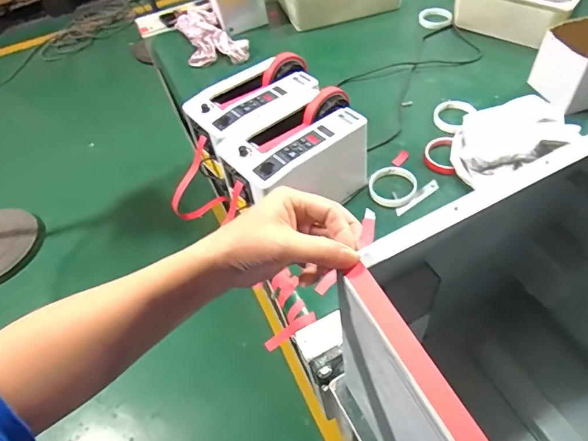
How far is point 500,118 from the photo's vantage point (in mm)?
705

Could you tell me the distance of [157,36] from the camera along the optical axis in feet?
4.042

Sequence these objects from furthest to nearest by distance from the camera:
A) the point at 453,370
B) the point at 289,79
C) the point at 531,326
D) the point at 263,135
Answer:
the point at 289,79 > the point at 263,135 > the point at 531,326 > the point at 453,370

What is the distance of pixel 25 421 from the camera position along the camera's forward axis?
0.931ft

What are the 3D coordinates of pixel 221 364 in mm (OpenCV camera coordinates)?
(-232, 469, 1367)

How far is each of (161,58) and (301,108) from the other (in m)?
0.689

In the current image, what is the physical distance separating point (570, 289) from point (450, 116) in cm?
49.2

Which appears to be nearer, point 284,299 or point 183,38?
point 284,299

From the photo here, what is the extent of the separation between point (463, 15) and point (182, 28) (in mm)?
762

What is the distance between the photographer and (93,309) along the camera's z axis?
0.298 meters

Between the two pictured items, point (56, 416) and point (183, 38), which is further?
point (183, 38)

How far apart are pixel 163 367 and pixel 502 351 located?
114.1 cm

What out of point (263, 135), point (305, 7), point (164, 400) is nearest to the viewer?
point (263, 135)

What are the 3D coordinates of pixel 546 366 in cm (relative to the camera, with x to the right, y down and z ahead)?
(33.0, 19.0, 51.6)

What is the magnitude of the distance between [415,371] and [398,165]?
1.867 ft

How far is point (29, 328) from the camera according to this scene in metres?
0.293

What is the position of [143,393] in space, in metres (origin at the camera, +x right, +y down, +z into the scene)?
(-0.470, 0.543, 1.337)

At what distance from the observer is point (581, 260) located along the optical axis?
0.449 metres

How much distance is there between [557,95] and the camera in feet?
2.604

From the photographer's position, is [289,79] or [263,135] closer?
[263,135]

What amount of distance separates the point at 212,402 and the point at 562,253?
3.798ft

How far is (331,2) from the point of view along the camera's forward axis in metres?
1.098

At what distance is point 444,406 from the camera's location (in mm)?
237
